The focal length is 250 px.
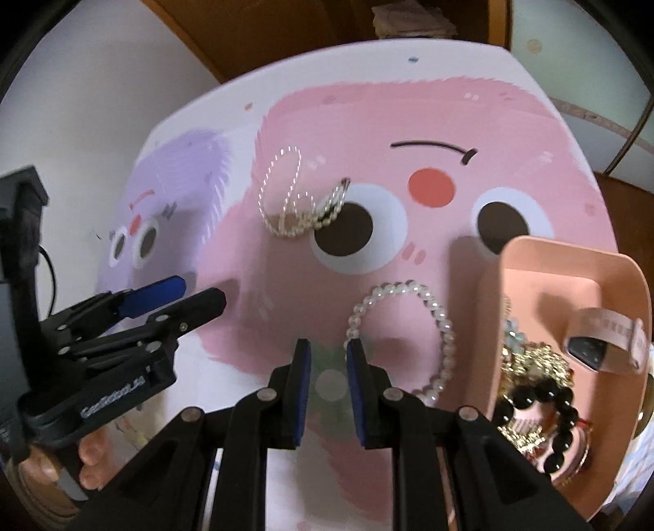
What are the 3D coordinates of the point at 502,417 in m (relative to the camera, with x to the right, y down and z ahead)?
(0.090, 0.070, 0.091)

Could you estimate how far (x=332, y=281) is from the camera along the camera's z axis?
16.2cm

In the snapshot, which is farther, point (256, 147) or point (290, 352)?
point (256, 147)

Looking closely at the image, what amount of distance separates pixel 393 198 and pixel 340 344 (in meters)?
0.104

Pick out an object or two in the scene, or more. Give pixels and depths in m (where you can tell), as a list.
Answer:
- black bead bracelet (539, 413)
- pink tray (531, 262): 0.106 m
- pearl bracelet (402, 335)
- pearl necklace (298, 196)
- watch (605, 339)

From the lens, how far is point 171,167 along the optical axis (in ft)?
0.899

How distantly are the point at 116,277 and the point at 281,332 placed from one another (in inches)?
11.53

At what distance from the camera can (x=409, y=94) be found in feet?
0.593

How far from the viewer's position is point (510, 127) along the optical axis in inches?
5.63

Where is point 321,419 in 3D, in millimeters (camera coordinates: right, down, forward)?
(-4, 88, 142)

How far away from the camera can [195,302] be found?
129mm

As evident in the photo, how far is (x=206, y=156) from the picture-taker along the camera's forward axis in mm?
248

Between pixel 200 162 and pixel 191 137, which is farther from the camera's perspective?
pixel 191 137

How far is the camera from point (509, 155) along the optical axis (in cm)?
14.0

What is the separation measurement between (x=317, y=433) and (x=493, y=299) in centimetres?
13.0

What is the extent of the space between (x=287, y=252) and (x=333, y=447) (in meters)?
0.138

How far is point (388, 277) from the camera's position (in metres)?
0.151

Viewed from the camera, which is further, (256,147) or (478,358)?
(256,147)
